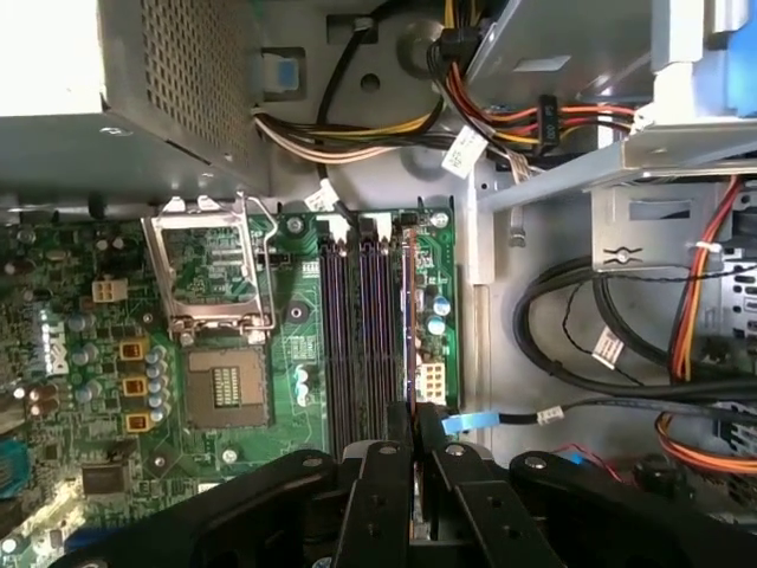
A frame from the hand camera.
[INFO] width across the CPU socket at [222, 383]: 4.1 centimetres
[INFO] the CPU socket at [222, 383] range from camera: 23.8 centimetres
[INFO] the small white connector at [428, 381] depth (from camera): 23.2 centimetres
